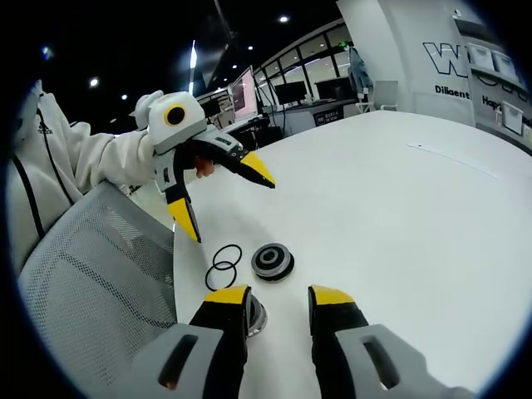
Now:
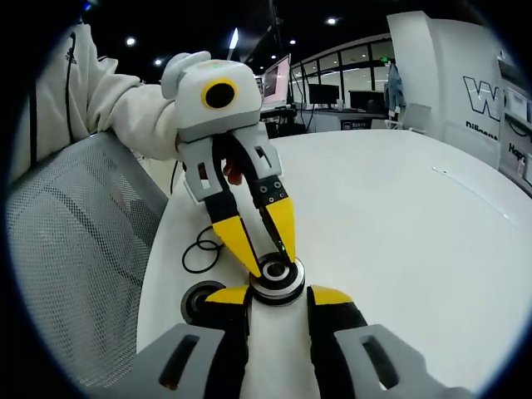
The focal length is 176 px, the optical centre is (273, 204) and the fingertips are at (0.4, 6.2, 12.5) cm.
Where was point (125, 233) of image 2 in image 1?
[136, 278]
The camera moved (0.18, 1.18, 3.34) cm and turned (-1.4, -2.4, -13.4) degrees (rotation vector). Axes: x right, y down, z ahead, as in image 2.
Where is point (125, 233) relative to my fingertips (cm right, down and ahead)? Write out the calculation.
Match in image 1: (136, 278)
Lens distortion: too large to triangulate
Depth by eye: about 18.9 cm
Right of the camera: about -21.7 cm
Down from the camera: about 4.2 cm
From the fingertips = (right, down, depth) - fingertips = (-21.7, 4.2, 18.9) - (0.4, 6.2, 12.5) = (-22.1, -2.0, 6.4) cm
Between the fingers? no
